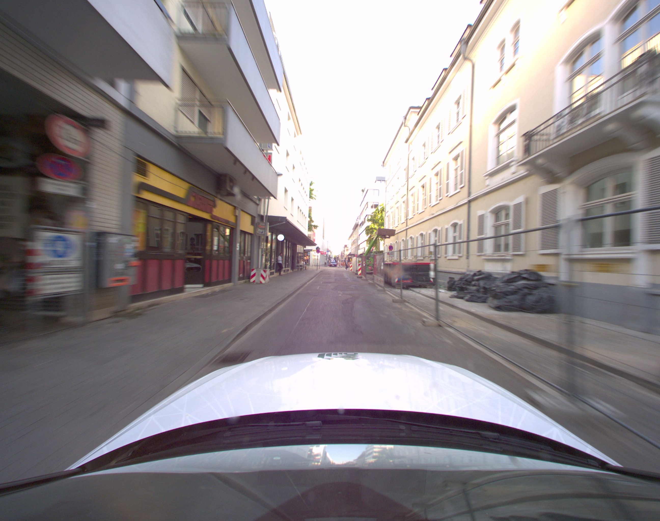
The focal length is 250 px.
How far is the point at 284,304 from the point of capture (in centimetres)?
872

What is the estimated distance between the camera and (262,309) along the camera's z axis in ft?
23.6

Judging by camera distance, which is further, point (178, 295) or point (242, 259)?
point (242, 259)

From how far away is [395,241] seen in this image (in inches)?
1176

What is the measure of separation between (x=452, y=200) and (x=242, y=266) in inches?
509

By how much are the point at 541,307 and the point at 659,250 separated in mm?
2753

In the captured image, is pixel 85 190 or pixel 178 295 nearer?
pixel 85 190

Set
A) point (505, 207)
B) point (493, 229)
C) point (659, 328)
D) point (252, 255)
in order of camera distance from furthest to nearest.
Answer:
point (252, 255), point (493, 229), point (505, 207), point (659, 328)

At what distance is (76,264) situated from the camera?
4.35 meters

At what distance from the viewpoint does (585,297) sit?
22.8 ft

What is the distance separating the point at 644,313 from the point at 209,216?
40.3ft

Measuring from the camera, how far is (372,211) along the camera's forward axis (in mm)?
59953

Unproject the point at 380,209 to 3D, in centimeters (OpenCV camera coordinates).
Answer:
(1044, -1117, 5641)

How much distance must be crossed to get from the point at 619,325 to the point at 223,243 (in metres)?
12.8

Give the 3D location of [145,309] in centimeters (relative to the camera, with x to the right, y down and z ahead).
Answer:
(-459, 122, 600)

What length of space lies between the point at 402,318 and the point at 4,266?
8651 mm

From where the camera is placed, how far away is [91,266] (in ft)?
14.9

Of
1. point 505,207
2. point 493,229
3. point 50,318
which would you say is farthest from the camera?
point 493,229

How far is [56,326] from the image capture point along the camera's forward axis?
432 cm

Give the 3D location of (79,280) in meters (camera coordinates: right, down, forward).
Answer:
(-4.52, 0.38, 4.37)

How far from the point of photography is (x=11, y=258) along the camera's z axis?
4.92 meters

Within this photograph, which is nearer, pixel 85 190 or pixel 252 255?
pixel 85 190

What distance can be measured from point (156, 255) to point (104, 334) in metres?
2.73
